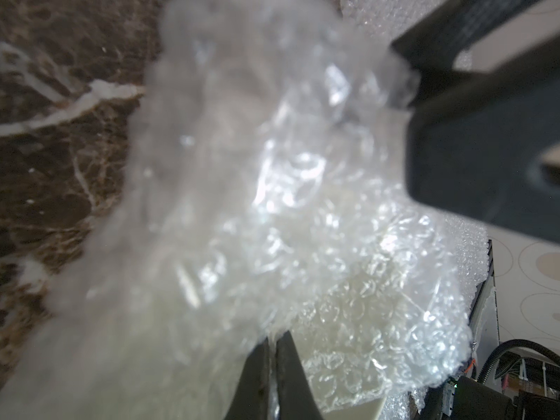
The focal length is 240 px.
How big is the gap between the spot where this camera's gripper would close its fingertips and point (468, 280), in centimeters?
41.7

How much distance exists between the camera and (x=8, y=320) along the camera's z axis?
0.077 meters

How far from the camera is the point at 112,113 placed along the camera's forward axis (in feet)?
0.307

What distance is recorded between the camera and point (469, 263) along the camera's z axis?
1.237 ft

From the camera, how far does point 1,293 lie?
75mm

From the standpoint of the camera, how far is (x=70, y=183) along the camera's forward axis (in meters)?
0.086

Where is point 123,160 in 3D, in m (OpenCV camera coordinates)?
(-0.066, -0.019, 0.097)

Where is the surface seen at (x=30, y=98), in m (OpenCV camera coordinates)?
(-0.088, -0.037, 0.079)

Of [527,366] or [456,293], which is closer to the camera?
[456,293]

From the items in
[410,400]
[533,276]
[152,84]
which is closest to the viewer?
[152,84]

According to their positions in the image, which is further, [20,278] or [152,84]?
[152,84]

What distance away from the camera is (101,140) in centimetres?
9.2

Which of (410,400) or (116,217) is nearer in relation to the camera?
(116,217)

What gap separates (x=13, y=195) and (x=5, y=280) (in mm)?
27

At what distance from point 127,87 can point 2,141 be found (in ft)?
0.147

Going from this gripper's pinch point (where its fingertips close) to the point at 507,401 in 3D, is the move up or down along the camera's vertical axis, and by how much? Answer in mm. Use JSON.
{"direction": "down", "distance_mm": 171}

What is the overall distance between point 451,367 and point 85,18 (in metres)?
0.225

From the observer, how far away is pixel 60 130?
0.274ft

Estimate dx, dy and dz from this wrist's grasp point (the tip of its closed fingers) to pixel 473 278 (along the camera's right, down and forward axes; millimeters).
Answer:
(313, 53, 295)

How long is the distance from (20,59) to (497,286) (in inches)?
30.36

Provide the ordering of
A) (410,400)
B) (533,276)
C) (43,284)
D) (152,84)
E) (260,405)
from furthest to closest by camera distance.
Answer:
(533,276)
(410,400)
(152,84)
(43,284)
(260,405)

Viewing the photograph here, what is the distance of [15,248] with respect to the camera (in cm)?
7.7

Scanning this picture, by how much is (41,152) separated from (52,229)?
1.03 inches

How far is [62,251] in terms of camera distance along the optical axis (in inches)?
3.35

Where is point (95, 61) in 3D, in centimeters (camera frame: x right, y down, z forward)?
(-7.3, -5.5, 9.0)

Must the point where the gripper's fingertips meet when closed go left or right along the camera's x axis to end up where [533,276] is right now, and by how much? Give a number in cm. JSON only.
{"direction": "right", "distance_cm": 51.0}
